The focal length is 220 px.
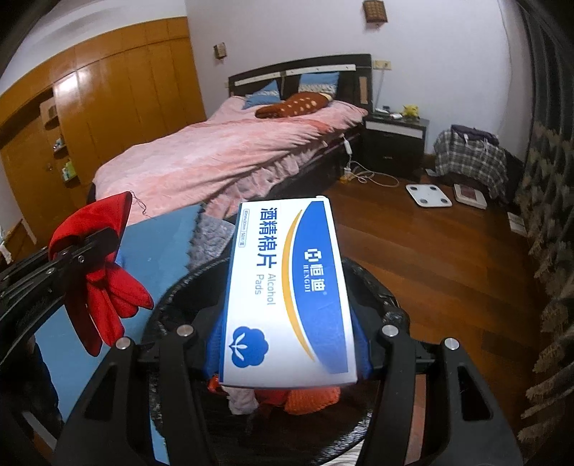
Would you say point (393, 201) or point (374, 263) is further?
point (393, 201)

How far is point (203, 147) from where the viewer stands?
1.035 meters

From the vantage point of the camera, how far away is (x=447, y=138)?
1190 millimetres

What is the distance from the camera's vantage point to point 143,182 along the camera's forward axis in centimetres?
73.1

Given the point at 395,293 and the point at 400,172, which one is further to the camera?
the point at 400,172

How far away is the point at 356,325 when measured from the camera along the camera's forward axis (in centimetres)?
8.2

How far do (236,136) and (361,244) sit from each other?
872mm

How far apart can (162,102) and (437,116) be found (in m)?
3.507

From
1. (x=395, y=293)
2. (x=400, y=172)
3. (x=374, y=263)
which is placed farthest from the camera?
(x=400, y=172)

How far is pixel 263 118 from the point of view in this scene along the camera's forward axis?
150.4cm

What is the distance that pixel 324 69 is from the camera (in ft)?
5.330

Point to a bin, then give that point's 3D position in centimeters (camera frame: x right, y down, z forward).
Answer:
[172, 290], at (-18.2, 8.8, 30.5)

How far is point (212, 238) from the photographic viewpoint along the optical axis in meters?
0.613

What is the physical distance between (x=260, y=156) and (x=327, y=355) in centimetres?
101.9

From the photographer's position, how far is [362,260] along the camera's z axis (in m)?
0.993

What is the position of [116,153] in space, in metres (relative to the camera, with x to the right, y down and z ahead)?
(-2.417, -1.147, 2.239)

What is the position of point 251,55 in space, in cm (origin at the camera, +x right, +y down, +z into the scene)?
(-44.4, -219.1, 199.5)

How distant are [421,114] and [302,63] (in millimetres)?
1261
